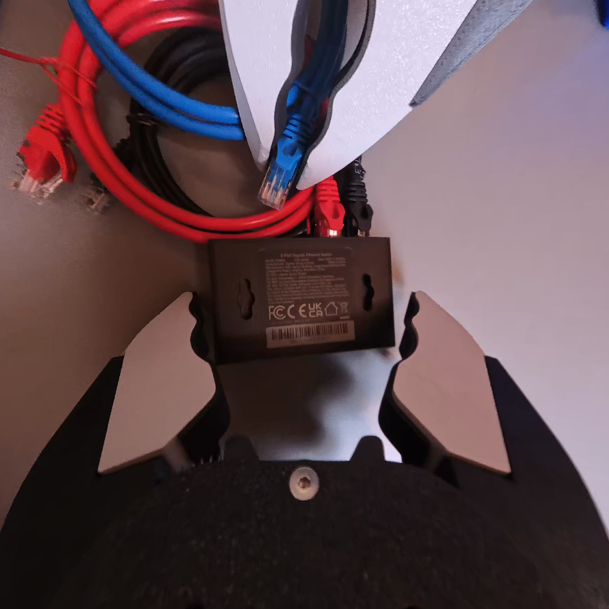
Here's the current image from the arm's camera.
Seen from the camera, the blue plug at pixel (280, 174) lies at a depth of 10.6 centimetres.
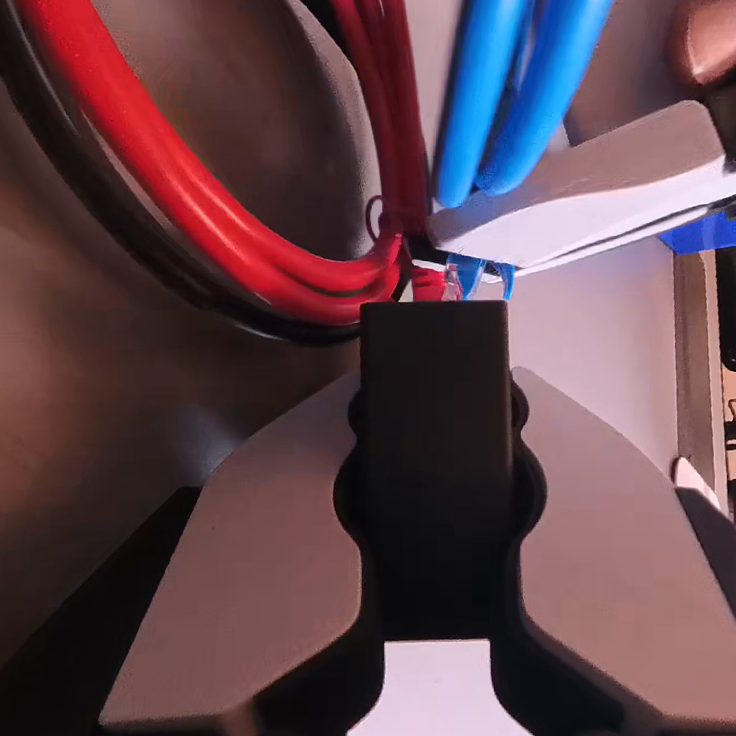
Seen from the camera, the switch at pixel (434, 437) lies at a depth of 9.2 centimetres.
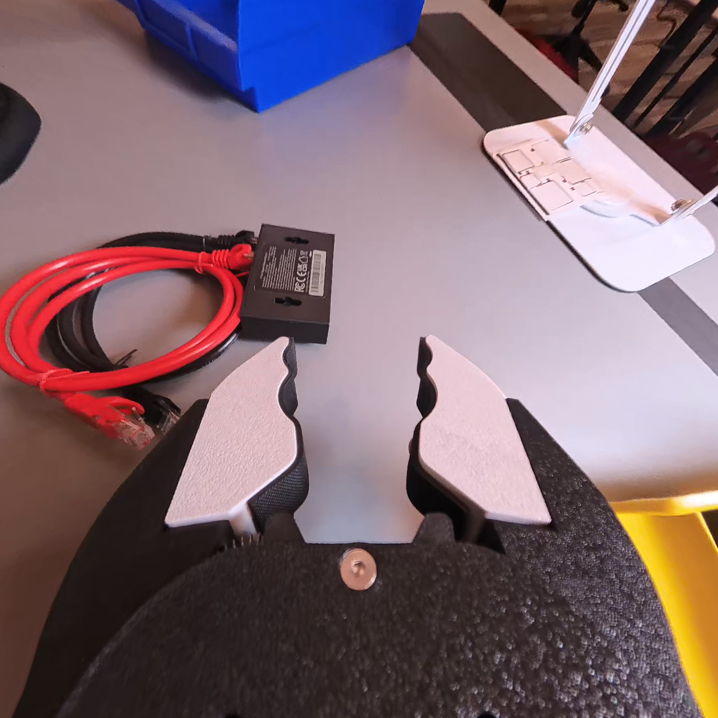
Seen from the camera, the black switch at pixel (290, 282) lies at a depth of 19.3 centimetres.
